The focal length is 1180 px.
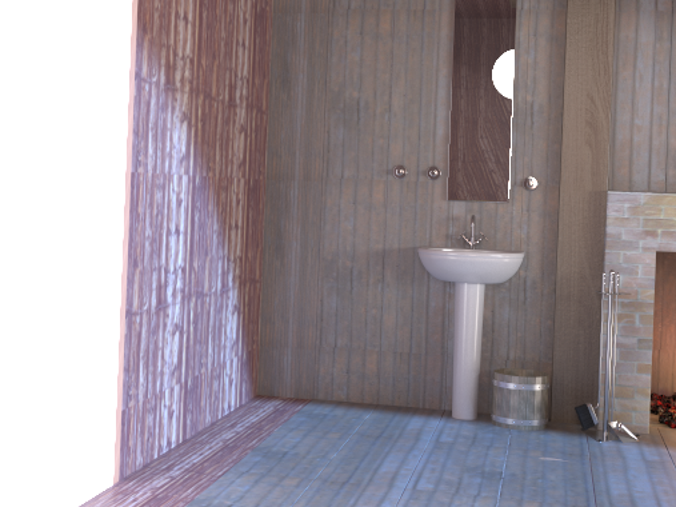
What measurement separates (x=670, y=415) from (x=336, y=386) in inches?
75.2

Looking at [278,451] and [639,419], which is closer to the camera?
[278,451]

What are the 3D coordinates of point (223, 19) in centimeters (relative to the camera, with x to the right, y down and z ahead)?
(-59, -121, 605)

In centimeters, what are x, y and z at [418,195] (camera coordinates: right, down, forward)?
(46, -34, 692)

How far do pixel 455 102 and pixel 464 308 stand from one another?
3.90 feet

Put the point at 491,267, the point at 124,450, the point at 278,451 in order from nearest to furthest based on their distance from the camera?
the point at 124,450
the point at 278,451
the point at 491,267

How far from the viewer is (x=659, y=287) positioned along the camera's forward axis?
7843 millimetres

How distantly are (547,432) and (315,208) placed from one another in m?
1.84

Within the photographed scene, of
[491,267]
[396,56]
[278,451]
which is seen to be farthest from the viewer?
[396,56]

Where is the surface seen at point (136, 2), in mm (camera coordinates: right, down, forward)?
(-841, -1050, 4856)

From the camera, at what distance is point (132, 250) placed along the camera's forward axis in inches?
196

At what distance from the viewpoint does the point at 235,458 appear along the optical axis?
216 inches

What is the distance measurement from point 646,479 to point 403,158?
2350 mm

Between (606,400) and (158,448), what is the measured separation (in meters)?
2.45

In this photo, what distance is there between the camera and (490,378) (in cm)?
689

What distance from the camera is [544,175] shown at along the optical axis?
6784mm

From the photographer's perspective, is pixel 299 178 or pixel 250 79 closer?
pixel 250 79

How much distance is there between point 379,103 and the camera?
273 inches

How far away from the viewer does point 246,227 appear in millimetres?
6697

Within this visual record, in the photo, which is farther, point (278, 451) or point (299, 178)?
point (299, 178)

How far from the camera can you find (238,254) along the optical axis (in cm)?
656

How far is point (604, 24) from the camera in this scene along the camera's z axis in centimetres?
659

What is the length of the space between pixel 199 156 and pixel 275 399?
6.06ft
